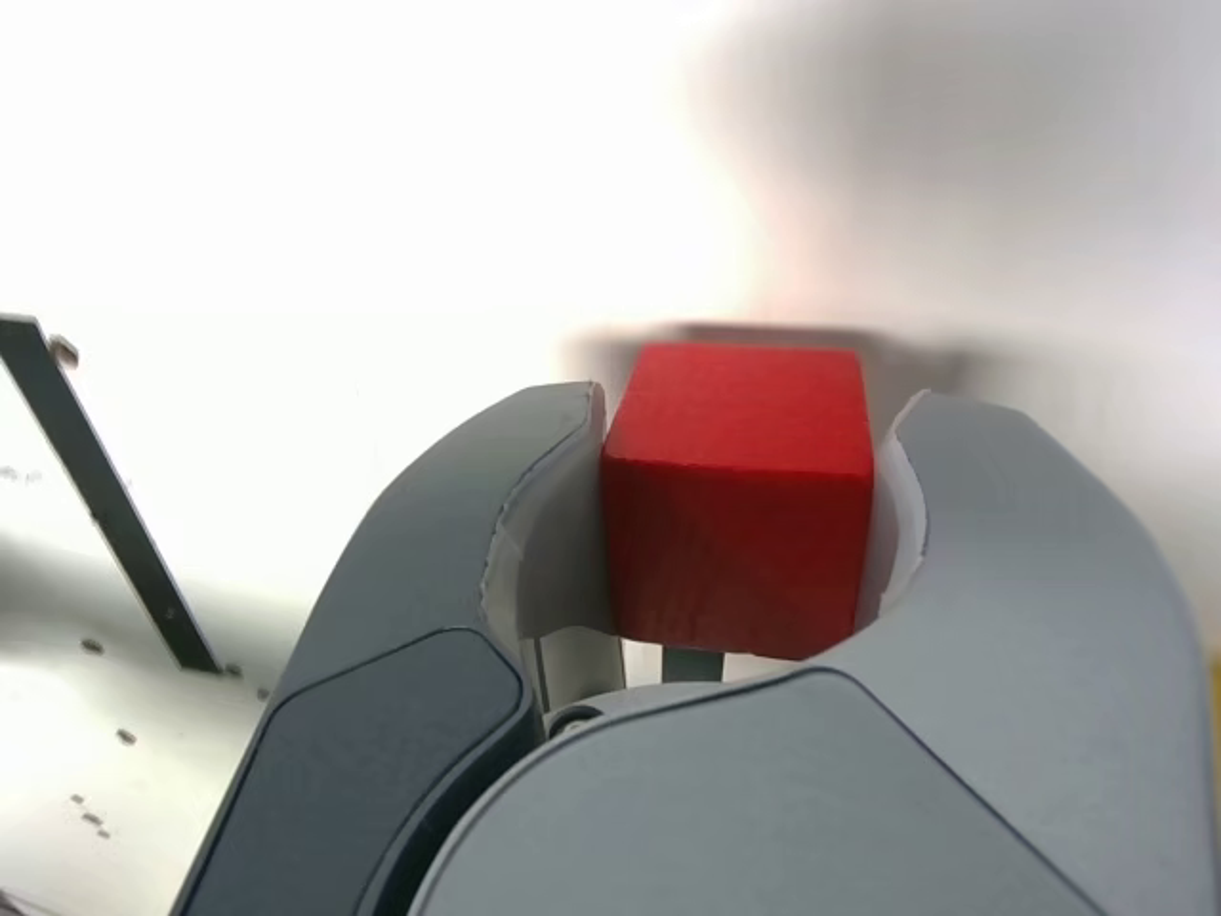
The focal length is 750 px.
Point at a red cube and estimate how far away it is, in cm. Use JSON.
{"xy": [741, 489], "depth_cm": 10.5}
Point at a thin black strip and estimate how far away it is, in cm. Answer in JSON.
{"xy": [105, 504], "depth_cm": 23.9}
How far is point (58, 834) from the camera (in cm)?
43.1
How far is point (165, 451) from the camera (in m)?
0.218
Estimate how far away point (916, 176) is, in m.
0.131
